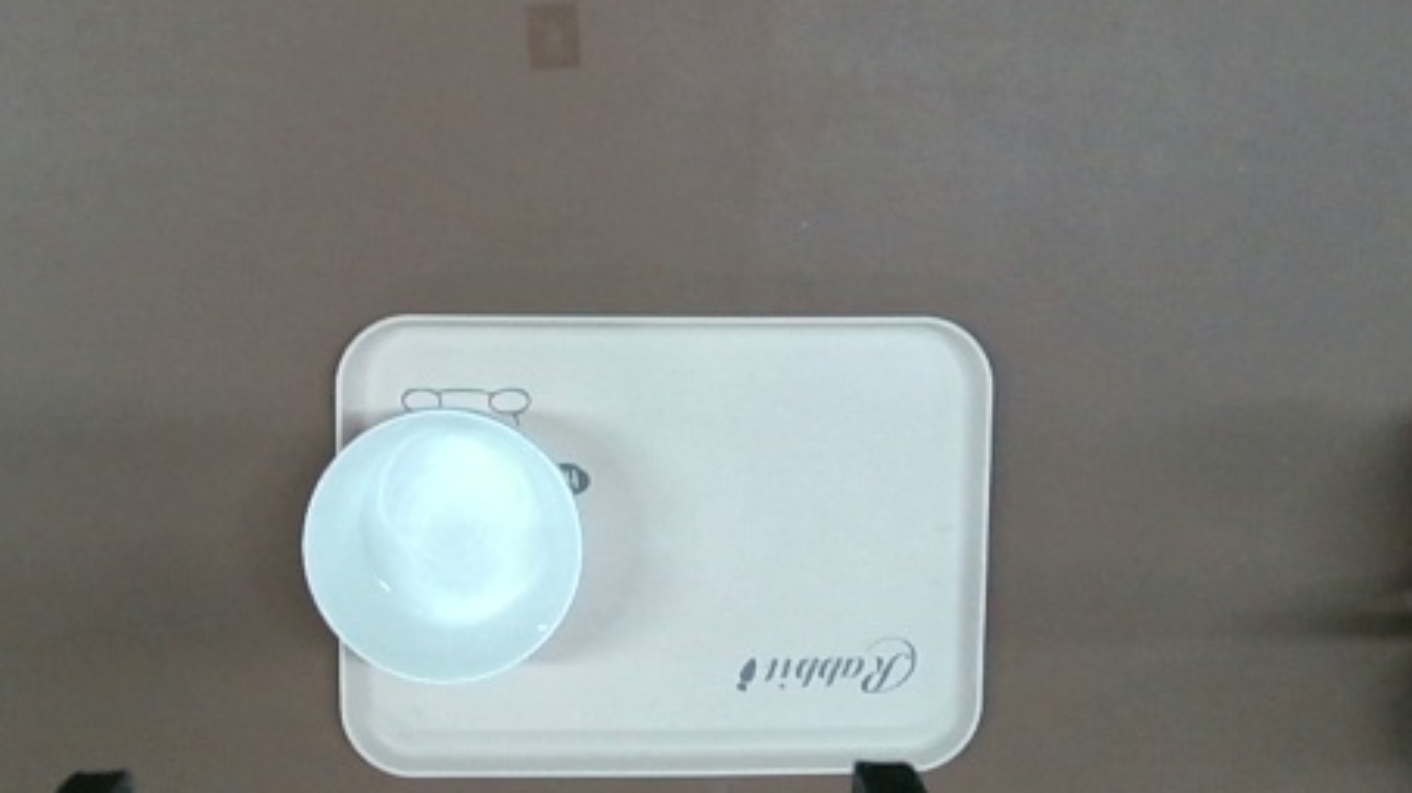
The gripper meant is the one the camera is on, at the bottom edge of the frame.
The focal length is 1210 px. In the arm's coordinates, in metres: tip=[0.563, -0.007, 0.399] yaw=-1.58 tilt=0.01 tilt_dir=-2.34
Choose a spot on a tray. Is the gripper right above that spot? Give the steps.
Tray: pixel (775, 477)
Going straight down, the gripper lands at: (548, 384)
Offset right in the image ≈ 0.107 m
Offset up in the image ≈ -0.047 m
Image right, in the arm's axes = (cos(yaw), sin(yaw)) = (cos(-1.58), sin(-1.58)) = (-0.009, -1.000)
Image up, in the arm's axes = (-sin(yaw), cos(yaw)) = (1.000, -0.009)
Move = offset right × image right + offset up × image up = 0.107 × (-0.009, -1.000) + (-0.047) × (1.000, -0.009) = (-0.048, -0.107) m
New position = tip + move = (0.563, -0.007) + (-0.048, -0.107) = (0.515, -0.114) m
Distance to move = √((-0.048)² + (-0.107)²) = 0.117 m
Lined up (within 0.02 m)? 0.117 ≥ 0.02, so no
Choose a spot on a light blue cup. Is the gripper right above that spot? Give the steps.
Light blue cup: pixel (446, 520)
Going straight down, the gripper lands at: (548, 384)
Offset right in the image ≈ -0.047 m
Offset up in the image ≈ -0.060 m
Image right, in the arm's axes = (cos(yaw), sin(yaw)) = (cos(-1.58), sin(-1.58)) = (-0.009, -1.000)
Image up, in the arm's axes = (-sin(yaw), cos(yaw)) = (1.000, -0.009)
Move = offset right × image right + offset up × image up = -0.047 × (-0.009, -1.000) + (-0.060) × (1.000, -0.009) = (-0.060, 0.048) m
New position = tip + move = (0.563, -0.007) + (-0.060, 0.048) = (0.503, 0.041) m
Distance to move = √((-0.060)² + 0.048²) = 0.077 m
Lined up (within 0.02 m)? 0.077 ≥ 0.02, so no
